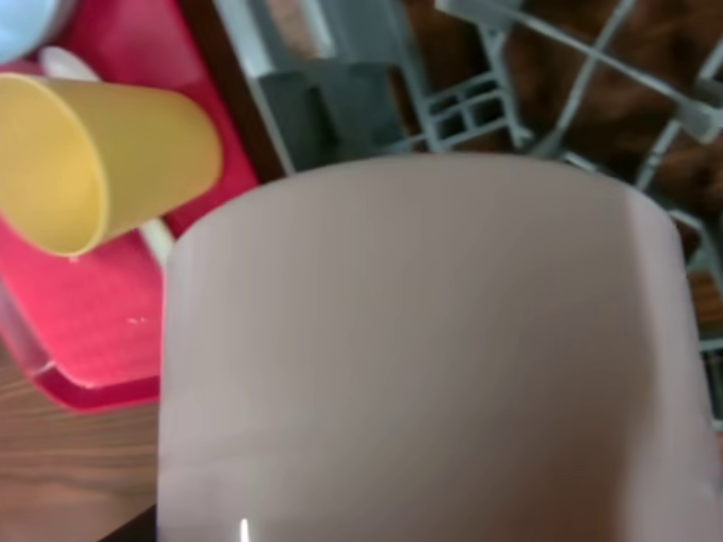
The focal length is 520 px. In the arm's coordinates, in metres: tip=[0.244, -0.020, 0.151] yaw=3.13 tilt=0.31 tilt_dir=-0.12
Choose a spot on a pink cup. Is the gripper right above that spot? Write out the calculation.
Pink cup: pixel (438, 365)
Spot straight below the gripper: (549, 231)
Offset right in the image ≈ 0.009 m (measured parallel to the ground, though from here the point appears left of the landing spot)
Offset up in the image ≈ 0.040 m (measured parallel to the ground, though from here the point appears below the landing spot)
Image right, in the arm's axes = (cos(yaw), sin(yaw)) = (cos(3.13), sin(3.13)) = (-1.000, 0.012)
Image up, in the arm's axes = (-sin(yaw), cos(yaw)) = (-0.012, -1.000)
Move = offset right × image right + offset up × image up = 0.009 × (-1.000, 0.012) + 0.040 × (-0.012, -1.000) = (-0.009, -0.040) m
New position = tip + move = (0.244, -0.020) + (-0.009, -0.040) = (0.235, -0.060) m
Length of the move = √((-0.009)² + (-0.040)²) = 0.041 m
Lined up (within 0.02 m)? 0.041 ≥ 0.02, so no
